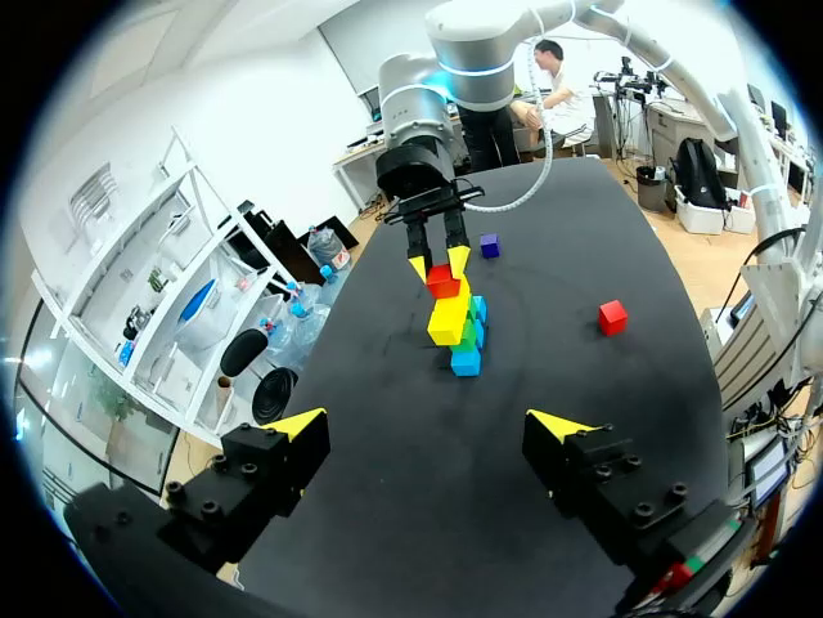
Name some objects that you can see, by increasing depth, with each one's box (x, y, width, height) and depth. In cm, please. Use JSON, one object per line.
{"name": "yellow cube", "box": [427, 276, 44, 70], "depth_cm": 30.8}
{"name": "green cube", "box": [450, 318, 27, 35], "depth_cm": 32.7}
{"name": "blue cube", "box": [451, 349, 30, 28], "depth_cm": 33.1}
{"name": "blue cube", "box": [472, 296, 15, 28], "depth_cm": 38.5}
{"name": "purple cube", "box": [480, 234, 20, 25], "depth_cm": 46.5}
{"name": "white storage bin", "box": [177, 279, 60, 72], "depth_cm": 107.7}
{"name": "clear plastic water bottle", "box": [291, 301, 38, 56], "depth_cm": 126.6}
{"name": "white shelf", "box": [185, 267, 91, 158], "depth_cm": 135.1}
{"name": "clear plastic water bottle", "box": [319, 265, 31, 41], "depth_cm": 143.0}
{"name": "clear plastic water bottle", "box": [287, 282, 34, 28], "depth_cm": 143.9}

